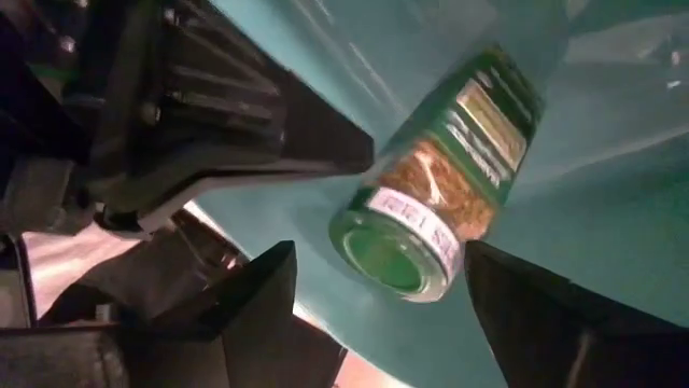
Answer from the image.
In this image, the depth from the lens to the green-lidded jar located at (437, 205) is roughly 10.1 centimeters.
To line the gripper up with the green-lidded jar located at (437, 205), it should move 1.4 centimeters right and 1.7 centimeters up.
